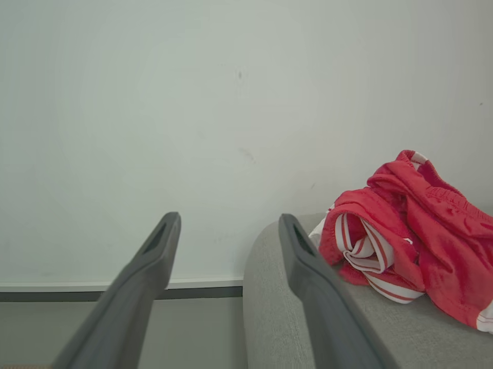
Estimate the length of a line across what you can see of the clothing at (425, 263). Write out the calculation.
Actual size: about 13.0 cm
Edges: (396, 302), (471, 204)
Apparent size = sqrt((471 - 396)^2 + (302 - 204)^2) = 123 px
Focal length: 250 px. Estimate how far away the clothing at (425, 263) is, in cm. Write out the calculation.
Distance from the camera = focal length * actual size / apparent size = 250 * 13.0 / 123 = 26.4 cm
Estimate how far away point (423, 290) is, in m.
0.25
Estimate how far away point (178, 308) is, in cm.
71.4
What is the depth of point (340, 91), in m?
0.52
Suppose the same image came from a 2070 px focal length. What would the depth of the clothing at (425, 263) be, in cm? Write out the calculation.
Distance from the camera = focal length * actual size / apparent size = 2070 * 13.0 / 123 = 218.8 cm
